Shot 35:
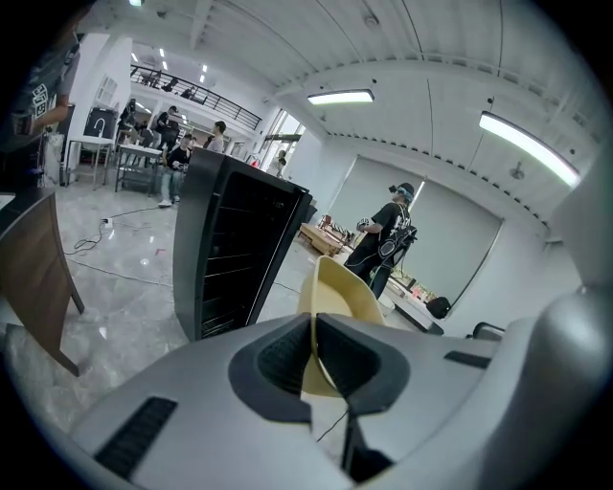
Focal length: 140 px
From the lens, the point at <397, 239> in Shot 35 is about 4.1 ft away.
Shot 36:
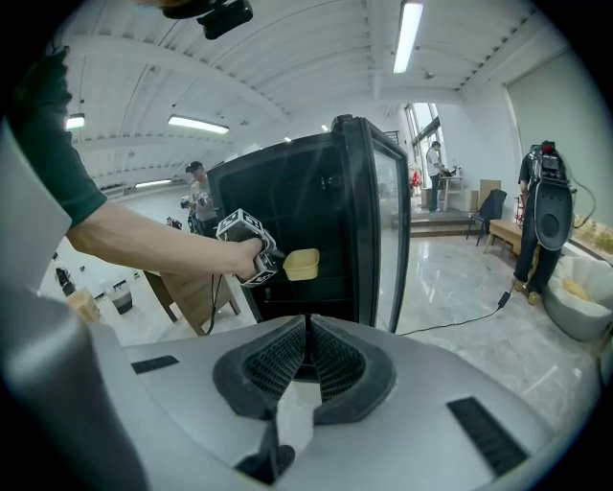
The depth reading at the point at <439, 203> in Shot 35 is 7.2 ft.
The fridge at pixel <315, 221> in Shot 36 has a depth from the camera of 1.3 ft.
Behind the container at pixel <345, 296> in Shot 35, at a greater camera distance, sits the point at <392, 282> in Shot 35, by 7.6 ft.
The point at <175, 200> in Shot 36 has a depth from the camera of 12.7 ft.
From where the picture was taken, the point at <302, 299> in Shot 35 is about 0.4 ft away.
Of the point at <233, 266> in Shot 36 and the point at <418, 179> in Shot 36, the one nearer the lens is the point at <233, 266> in Shot 36.
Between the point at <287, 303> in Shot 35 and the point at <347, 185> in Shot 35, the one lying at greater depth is the point at <347, 185> in Shot 35.
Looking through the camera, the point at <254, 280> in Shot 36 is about 0.9 ft away.
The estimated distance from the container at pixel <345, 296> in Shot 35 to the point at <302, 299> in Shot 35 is 0.3 ft.
